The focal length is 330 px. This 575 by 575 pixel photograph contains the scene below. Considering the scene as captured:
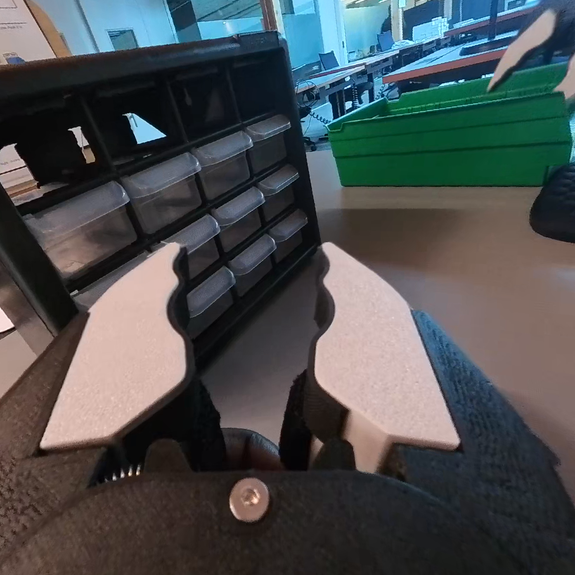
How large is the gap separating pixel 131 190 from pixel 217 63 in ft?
0.381

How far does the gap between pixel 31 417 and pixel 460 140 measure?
48.9 cm

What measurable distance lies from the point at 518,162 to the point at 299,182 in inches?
10.48

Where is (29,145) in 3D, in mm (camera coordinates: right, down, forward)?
(-162, -90, 187)

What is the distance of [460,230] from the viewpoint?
1.198 feet

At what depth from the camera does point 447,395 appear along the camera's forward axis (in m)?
0.074

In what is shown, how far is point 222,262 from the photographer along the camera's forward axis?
26.9 centimetres

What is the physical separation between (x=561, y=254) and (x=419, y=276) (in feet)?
0.361

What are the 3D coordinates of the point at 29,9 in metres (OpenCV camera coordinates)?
(-0.354, -0.382, 0.399)

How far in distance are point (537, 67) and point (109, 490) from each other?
2.212 ft

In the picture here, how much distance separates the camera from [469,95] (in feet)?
1.830

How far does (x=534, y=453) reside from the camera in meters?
0.066

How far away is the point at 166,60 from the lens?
18.7cm

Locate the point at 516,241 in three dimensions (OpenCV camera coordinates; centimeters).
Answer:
(20.8, -4.5, 33.0)

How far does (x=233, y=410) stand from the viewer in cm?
22.4

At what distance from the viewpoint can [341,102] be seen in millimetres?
4111

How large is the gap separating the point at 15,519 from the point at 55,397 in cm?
2.2

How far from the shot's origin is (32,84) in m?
0.135
